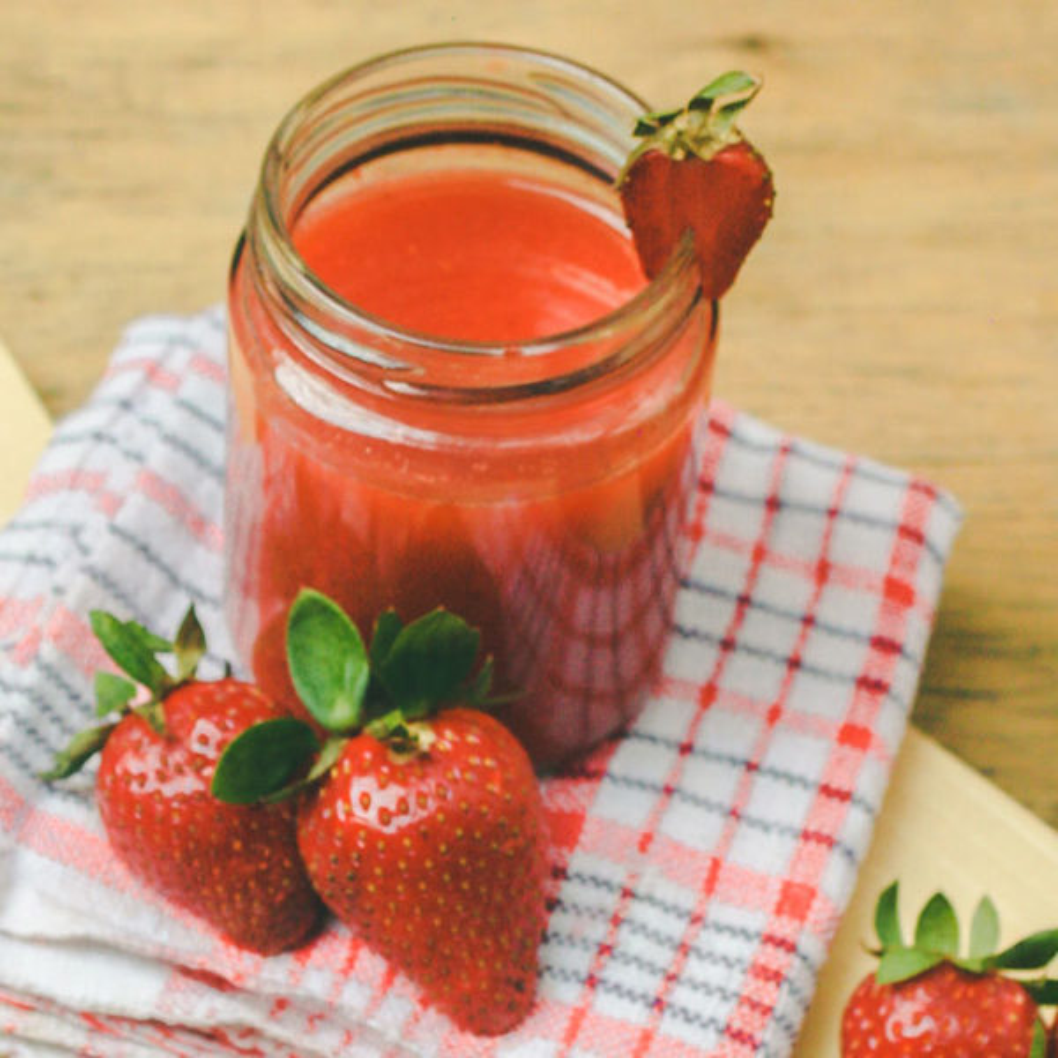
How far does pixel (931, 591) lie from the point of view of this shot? Around 46.7 centimeters.
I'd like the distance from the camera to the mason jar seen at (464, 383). Around 38.4 centimeters.
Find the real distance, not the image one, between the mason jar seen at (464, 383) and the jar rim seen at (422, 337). Around 0.9 centimeters.
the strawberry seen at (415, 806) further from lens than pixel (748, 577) No.
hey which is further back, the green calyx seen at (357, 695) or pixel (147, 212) Pixel (147, 212).
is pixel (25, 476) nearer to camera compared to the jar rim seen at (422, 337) No.
